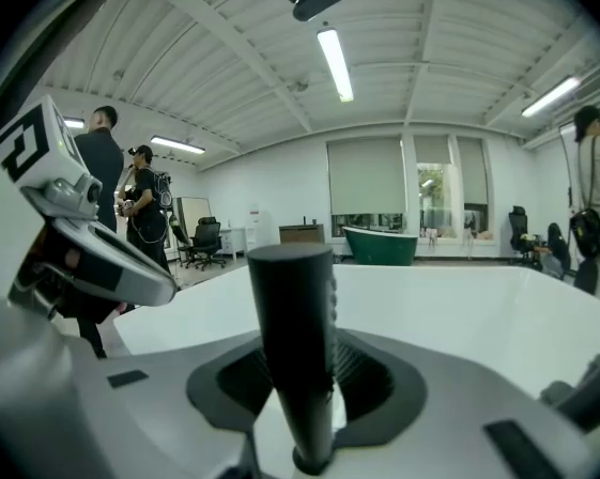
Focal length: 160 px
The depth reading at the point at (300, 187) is 3.4 m.
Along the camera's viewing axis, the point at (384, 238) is 2.2 m out.
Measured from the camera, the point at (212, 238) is 3.1 m away.
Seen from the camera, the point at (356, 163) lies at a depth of 3.0 m.
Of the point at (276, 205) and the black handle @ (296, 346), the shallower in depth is the black handle @ (296, 346).
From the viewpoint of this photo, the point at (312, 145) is 3.2 m away.
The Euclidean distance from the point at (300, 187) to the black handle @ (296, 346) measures 3.5 m.
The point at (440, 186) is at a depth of 2.4 m.
